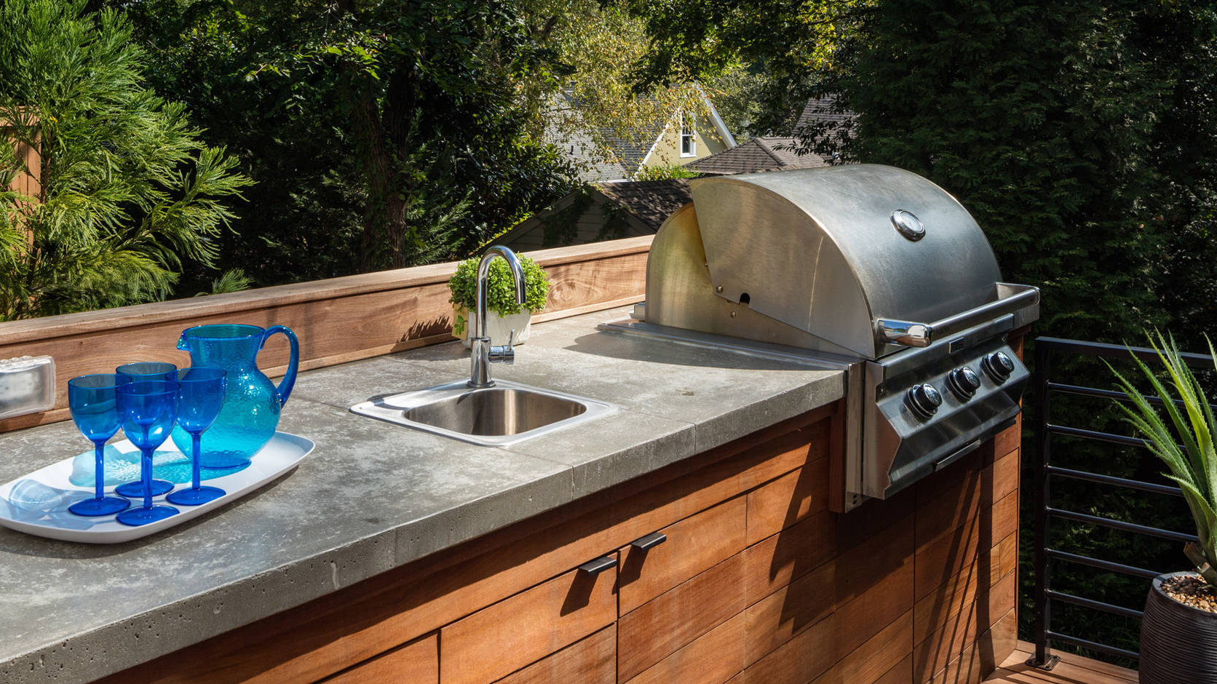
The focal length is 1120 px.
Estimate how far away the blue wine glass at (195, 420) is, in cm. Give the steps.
Edge pixels: (206, 367), (195, 506)
Physical size ≈ 17.8 cm
Size in pixels = sqrt((206 - 195)^2 + (506 - 367)^2) = 139 px
Distance from the camera = focal length * physical size / size in pixels = 1120 * 17.8 / 139 = 143.4 cm
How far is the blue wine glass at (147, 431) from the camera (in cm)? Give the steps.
Edge pixels: (145, 373), (145, 524)
Physical size ≈ 18.6 cm
Size in pixels = 524 - 373 = 151 px
Distance from the camera = focal length * physical size / size in pixels = 1120 * 18.6 / 151 = 138.0 cm
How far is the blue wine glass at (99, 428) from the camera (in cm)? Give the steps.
Edge pixels: (98, 373), (100, 517)
Physical size ≈ 17.7 cm
Size in pixels = sqrt((100 - 98)^2 + (517 - 373)^2) = 144 px
Distance from the camera = focal length * physical size / size in pixels = 1120 * 17.7 / 144 = 137.7 cm
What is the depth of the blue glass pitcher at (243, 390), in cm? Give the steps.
Edge pixels: (231, 324), (231, 472)
Physical size ≈ 20.6 cm
Size in pixels = 472 - 324 = 148 px
Distance from the camera = focal length * physical size / size in pixels = 1120 * 20.6 / 148 = 155.9 cm
